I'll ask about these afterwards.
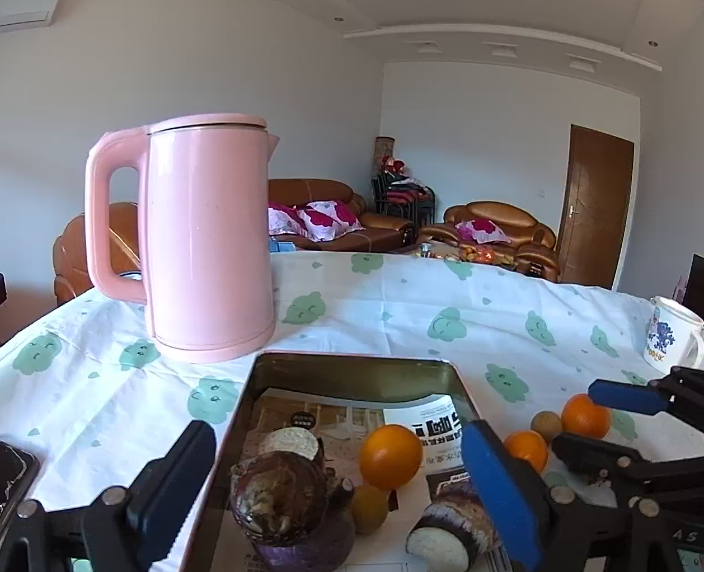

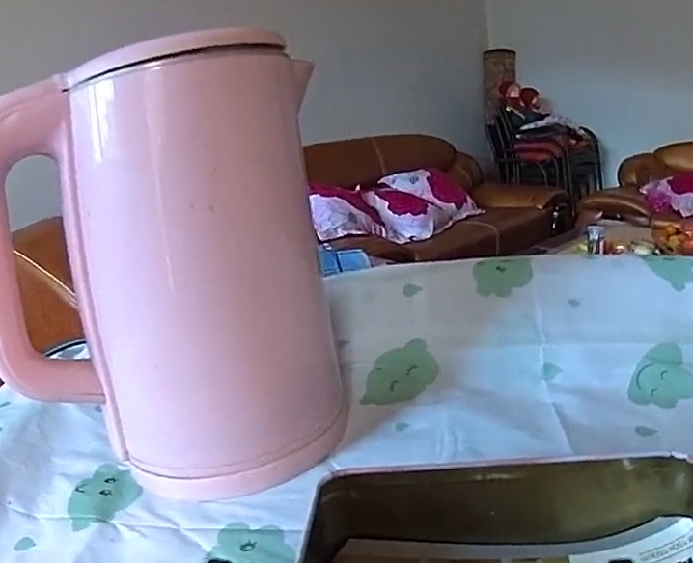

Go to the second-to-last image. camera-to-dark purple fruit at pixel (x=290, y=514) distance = 9.6 cm.
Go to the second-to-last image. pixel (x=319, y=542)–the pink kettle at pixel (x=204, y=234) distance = 25.6 cm.
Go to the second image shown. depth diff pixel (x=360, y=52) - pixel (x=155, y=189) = 317.6 cm.
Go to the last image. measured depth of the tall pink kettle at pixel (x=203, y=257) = 27.3 cm.
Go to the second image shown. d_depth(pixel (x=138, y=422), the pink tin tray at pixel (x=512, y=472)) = 8.2 cm.
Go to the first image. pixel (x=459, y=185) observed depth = 416.1 cm.
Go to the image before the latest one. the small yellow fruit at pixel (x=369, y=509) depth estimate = 14.5 cm.
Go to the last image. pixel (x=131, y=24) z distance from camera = 234.8 cm.
